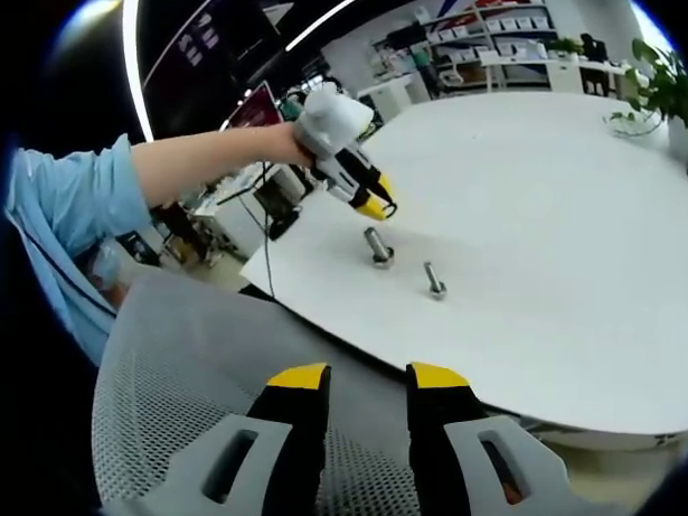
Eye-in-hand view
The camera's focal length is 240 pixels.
Of the surface at (425, 78) and the surface at (358, 194), which is a longer way from the camera?
the surface at (425, 78)
Distance, the surface at (425, 78) to the surface at (331, 355), in cm? No need to be exact.
449 cm
Find the distance between the surface at (432, 69) and the camera. I need it in cm. No need to be exact.
291 cm
How far off is the surface at (361, 152) from whoever took this picture, in cm? No need to be exact.
33 cm
From the camera, how far is the surface at (515, 290), in cm? No need to be exact.
23 cm
In this picture, how far from the camera is the surface at (331, 355), in cm? No need to be exact.
31 cm
